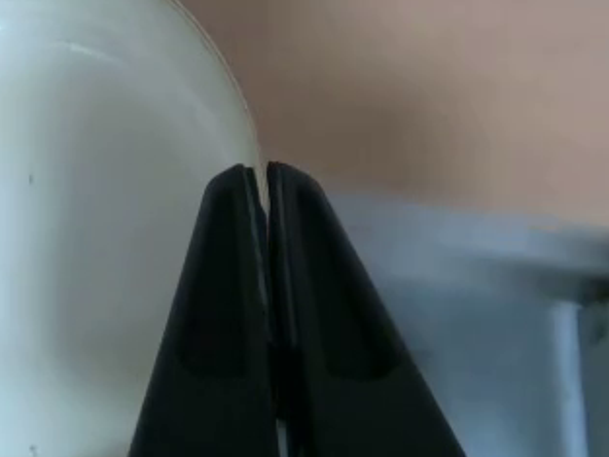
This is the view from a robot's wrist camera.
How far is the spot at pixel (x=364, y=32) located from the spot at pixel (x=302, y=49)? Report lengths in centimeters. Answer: Estimated: 2.3 cm.
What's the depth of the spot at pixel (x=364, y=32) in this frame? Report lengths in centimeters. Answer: Roughly 22.9 cm from the viewpoint.
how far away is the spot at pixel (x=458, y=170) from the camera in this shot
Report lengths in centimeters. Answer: Roughly 21.2 cm.
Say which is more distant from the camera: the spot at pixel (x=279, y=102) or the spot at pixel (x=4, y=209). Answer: Looks like the spot at pixel (x=279, y=102).
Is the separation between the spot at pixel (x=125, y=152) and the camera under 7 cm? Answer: No.
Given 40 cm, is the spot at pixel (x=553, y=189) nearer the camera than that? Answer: Yes.
